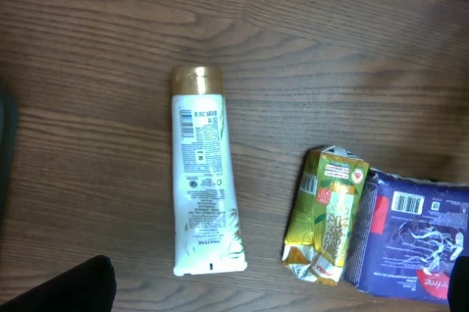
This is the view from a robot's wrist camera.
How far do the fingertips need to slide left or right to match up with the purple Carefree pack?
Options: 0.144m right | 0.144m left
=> 0.144m right
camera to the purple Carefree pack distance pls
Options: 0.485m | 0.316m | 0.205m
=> 0.316m
